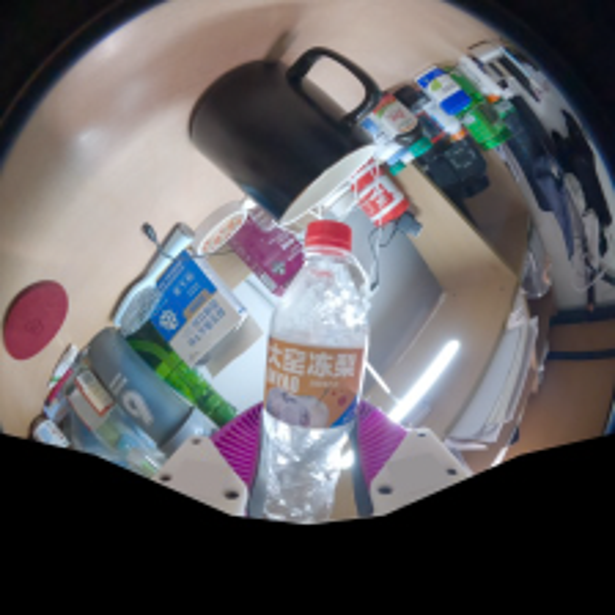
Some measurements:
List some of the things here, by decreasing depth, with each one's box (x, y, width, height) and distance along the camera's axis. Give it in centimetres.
red package: [354, 162, 55, 66]; 46.3 cm
green bottle: [126, 321, 110, 105]; 32.3 cm
blue and white box: [151, 250, 96, 118]; 31.7 cm
round tape roll: [192, 200, 55, 55]; 28.8 cm

